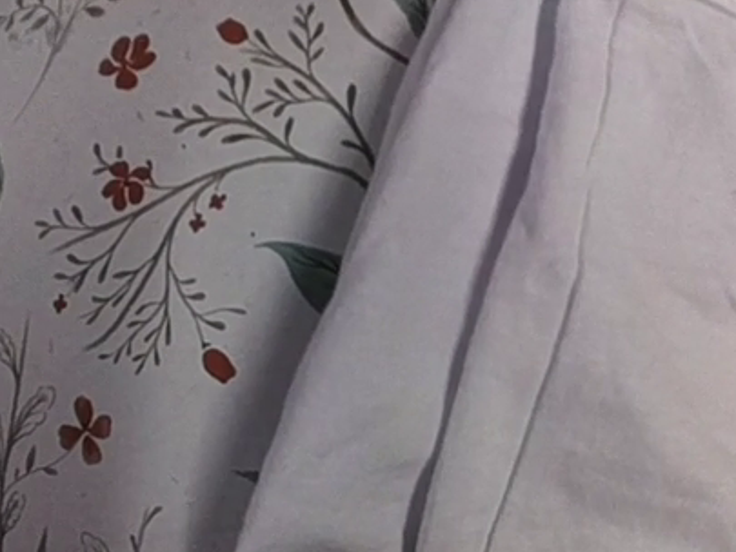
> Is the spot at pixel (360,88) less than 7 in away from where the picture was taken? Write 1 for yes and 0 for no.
1
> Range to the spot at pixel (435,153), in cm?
10.5 cm.
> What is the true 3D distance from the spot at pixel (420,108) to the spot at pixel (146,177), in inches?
2.8 in.
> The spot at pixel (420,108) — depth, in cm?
10.7 cm.
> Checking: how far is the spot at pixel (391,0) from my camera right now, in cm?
14.5 cm.
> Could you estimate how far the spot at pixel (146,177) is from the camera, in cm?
14.0 cm.
